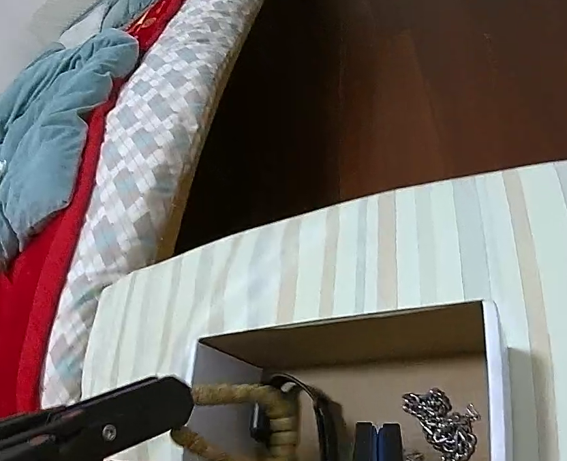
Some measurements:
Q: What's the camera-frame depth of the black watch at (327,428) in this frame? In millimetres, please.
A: 237 mm
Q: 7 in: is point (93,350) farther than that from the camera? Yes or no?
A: Yes
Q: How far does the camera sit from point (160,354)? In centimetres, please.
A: 37.9 cm
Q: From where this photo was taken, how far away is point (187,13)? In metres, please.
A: 0.966 m
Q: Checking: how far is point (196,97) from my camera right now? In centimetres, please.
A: 71.3 cm
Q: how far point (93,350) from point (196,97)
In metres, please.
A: 0.455 m
